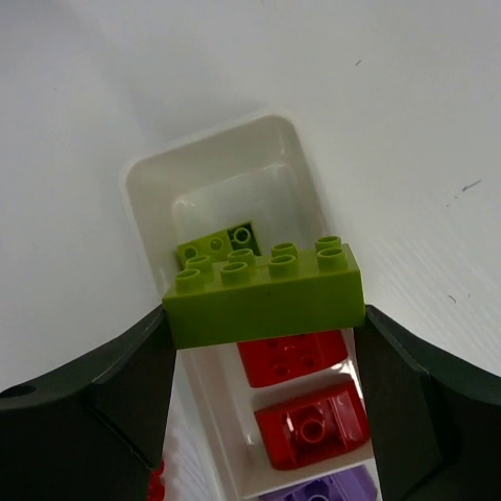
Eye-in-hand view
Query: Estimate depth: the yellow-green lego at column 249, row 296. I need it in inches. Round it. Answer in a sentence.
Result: The photo places the yellow-green lego at column 249, row 296 at a depth of 5 inches.
